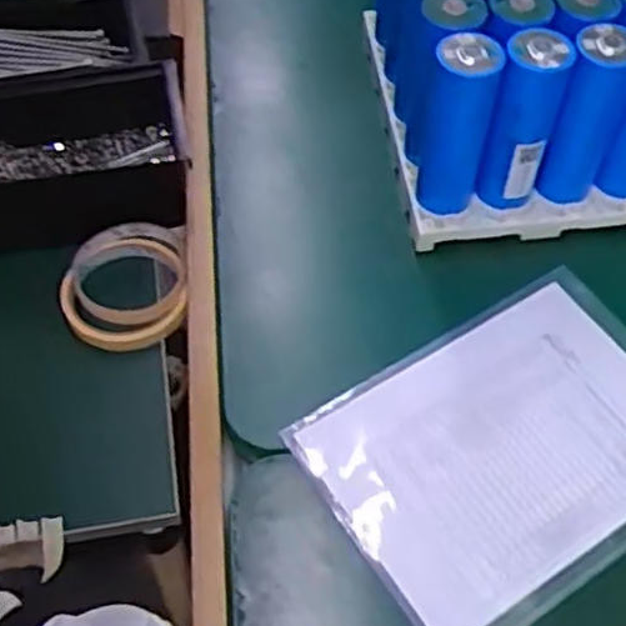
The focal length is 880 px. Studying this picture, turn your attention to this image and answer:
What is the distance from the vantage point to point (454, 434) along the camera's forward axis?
533 millimetres

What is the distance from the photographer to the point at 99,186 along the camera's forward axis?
0.62m

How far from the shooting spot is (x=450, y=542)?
49.7cm

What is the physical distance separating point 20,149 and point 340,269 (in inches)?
10.73

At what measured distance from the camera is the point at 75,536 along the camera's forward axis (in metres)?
0.55

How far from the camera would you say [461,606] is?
1.562ft

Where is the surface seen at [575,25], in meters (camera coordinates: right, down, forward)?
(0.160, -0.175, 0.531)

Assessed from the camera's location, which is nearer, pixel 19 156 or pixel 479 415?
pixel 479 415

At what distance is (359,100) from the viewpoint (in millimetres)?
702

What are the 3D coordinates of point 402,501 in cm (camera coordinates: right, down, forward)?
(5.2, 10.8, 51.1)

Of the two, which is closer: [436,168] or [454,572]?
[454,572]

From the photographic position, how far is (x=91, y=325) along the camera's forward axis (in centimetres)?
61.4

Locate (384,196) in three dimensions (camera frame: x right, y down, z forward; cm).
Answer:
(5.3, -8.6, 65.0)

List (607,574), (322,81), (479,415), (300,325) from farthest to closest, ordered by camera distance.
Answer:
(322,81) → (300,325) → (479,415) → (607,574)

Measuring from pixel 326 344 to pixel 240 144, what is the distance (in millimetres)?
171

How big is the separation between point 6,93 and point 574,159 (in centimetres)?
41.7

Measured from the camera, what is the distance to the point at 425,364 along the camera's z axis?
0.56 metres

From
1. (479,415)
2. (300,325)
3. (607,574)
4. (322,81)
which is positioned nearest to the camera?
(607,574)

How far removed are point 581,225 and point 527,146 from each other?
83 millimetres

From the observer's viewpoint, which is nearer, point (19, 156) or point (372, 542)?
point (372, 542)

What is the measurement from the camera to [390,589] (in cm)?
48.2

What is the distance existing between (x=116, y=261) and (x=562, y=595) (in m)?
0.38
